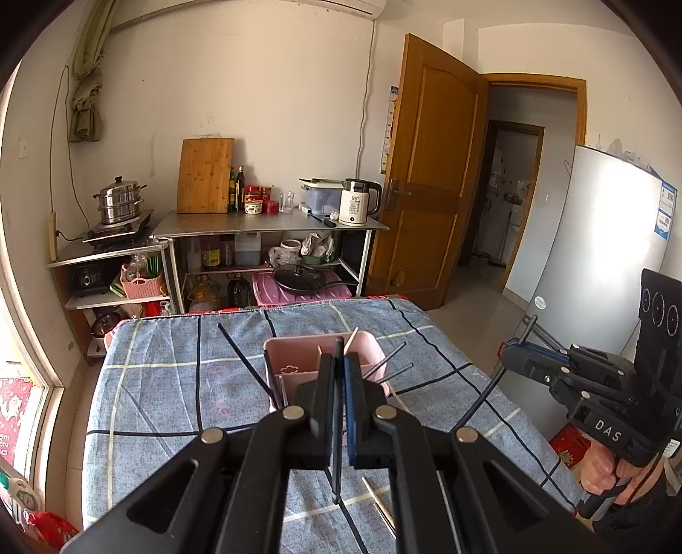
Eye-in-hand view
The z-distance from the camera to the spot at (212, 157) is 1.21 m.
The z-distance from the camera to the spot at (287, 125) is 1.33 m.
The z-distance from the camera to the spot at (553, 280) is 0.78 m.
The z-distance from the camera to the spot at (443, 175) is 1.50 m.
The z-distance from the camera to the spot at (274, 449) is 0.06 m.
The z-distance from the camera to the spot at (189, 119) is 1.07 m.
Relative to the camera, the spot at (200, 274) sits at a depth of 1.40 m.
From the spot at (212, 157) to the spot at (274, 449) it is 1.56 m.
